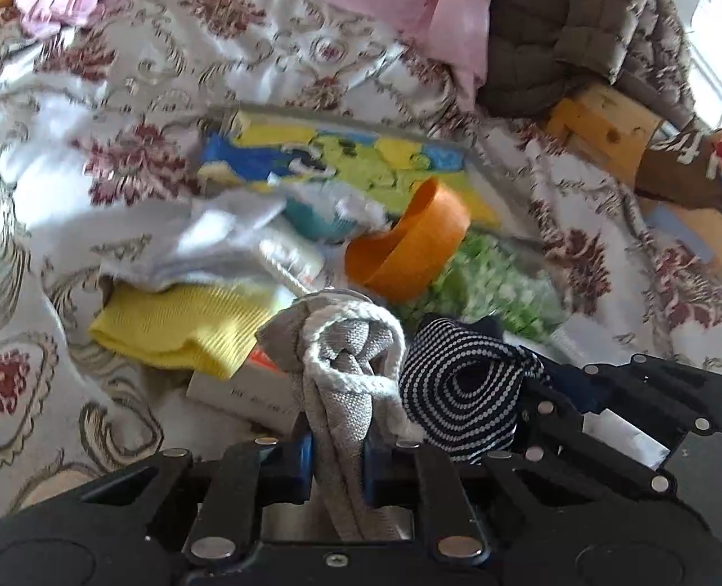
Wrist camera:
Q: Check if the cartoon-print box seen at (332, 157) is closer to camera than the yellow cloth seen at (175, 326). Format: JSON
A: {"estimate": false}
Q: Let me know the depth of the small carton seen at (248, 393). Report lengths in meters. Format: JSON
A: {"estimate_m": 0.207}
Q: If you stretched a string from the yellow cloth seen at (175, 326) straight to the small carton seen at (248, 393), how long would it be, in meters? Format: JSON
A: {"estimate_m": 0.051}
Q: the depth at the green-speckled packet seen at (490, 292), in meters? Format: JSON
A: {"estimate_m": 0.318}
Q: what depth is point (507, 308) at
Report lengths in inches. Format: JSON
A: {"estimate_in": 12.3}
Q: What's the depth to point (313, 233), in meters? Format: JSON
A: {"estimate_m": 0.290}
